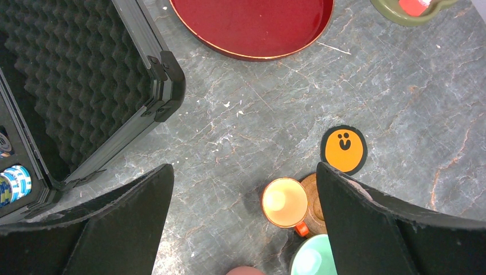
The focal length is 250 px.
Of the small orange cup and the red plate, the one farther from the camera is the red plate.
The real-world width of the small orange cup is close to 6 cm.
